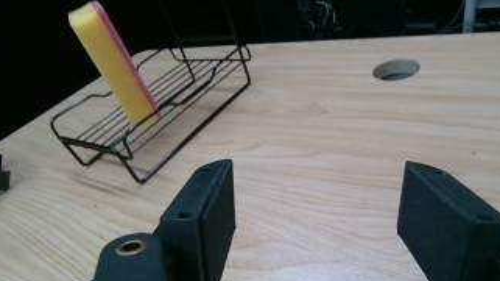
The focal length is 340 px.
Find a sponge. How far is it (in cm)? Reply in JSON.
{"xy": [91, 22], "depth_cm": 28.3}
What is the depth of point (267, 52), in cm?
50.8
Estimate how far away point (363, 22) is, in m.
1.80
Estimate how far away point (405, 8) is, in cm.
140.4
